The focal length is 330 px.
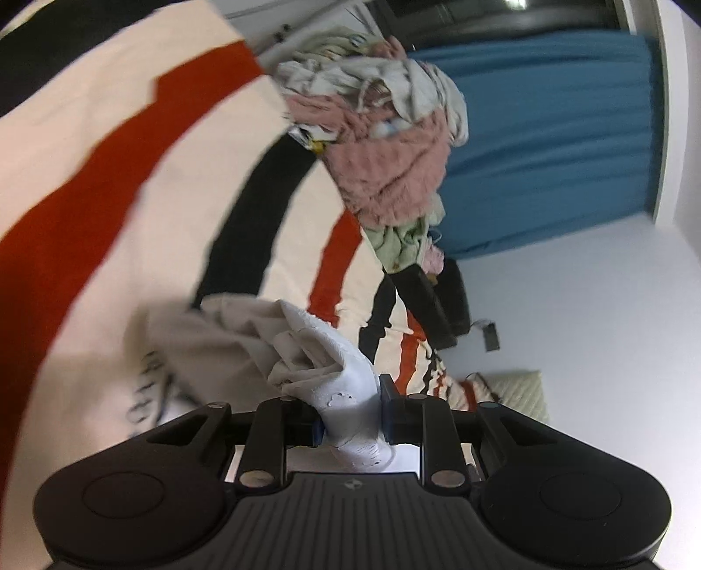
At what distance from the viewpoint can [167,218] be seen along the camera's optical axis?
0.277 m

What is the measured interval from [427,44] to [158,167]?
1626 mm

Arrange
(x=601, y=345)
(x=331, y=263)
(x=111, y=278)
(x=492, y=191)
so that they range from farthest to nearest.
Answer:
(x=492, y=191)
(x=601, y=345)
(x=331, y=263)
(x=111, y=278)

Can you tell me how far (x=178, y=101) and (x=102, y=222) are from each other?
195 millimetres

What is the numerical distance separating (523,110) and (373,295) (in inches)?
56.60

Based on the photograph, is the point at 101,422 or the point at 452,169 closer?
the point at 101,422

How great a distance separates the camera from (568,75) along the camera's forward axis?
1.068 m

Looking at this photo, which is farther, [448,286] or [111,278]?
[448,286]

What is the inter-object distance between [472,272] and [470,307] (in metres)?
0.294

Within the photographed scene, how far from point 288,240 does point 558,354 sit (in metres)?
1.709

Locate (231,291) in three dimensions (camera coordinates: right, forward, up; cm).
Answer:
(-13.3, 34.5, 1.8)

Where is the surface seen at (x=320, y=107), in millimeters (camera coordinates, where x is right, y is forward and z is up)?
(-114, 992, 703)

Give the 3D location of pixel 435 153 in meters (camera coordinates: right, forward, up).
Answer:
(0.316, 1.119, 0.588)

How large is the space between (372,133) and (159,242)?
101.3 centimetres

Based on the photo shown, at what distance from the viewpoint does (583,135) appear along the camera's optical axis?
1.336 m

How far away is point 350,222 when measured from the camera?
0.687 meters

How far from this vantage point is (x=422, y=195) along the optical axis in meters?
1.256

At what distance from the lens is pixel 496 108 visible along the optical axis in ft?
4.393

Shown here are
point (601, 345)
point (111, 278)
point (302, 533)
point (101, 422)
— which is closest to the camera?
point (302, 533)

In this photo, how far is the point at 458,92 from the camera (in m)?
1.136

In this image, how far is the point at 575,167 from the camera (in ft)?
4.997

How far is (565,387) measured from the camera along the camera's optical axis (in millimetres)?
1460

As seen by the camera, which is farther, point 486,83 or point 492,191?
point 492,191
